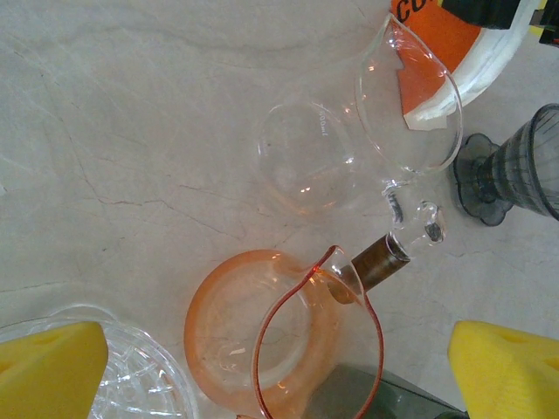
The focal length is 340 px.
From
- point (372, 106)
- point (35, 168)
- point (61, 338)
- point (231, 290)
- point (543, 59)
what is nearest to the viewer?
point (61, 338)

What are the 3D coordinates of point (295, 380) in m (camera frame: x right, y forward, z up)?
(0.015, 0.246, -0.122)

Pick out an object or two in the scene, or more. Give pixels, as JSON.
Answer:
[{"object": "clear glass carafe", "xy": [349, 147]}, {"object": "orange glass carafe", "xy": [262, 340]}]

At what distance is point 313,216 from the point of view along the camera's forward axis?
27.0 centimetres

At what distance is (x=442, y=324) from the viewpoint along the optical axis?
317mm

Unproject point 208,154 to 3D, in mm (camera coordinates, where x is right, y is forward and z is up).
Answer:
(-46, 240, 39)

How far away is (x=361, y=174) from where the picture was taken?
0.973 feet

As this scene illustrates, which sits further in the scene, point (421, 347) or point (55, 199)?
point (421, 347)

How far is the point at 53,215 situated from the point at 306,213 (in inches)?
6.62

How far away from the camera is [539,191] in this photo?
27.1 centimetres

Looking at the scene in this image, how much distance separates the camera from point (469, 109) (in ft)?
1.225

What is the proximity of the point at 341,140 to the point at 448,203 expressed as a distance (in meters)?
0.136

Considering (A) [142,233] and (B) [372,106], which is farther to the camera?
(B) [372,106]

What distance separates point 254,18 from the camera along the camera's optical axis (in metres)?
0.269

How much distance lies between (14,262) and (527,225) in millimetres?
483

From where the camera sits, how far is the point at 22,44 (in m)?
0.199

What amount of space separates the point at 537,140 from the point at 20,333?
430mm

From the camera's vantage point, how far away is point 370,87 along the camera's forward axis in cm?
31.4
